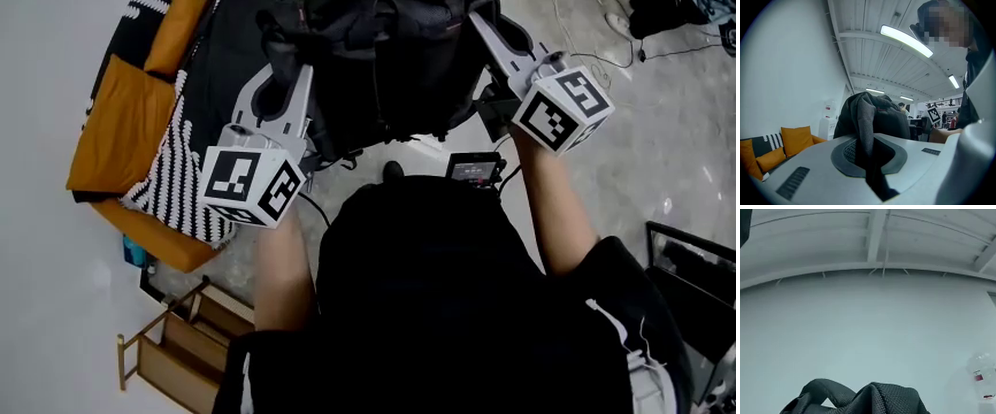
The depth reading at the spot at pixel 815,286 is 1.78 m.
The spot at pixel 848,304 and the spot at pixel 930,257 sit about 1.44 m from each other.
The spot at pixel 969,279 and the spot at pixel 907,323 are 1.76 m apart.
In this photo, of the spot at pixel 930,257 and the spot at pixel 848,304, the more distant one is the spot at pixel 930,257.
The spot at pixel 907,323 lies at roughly 1.58 m from the camera.
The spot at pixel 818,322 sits 1.49 m from the camera.
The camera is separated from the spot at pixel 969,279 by 2.35 m.
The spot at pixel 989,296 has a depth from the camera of 2.21 m.
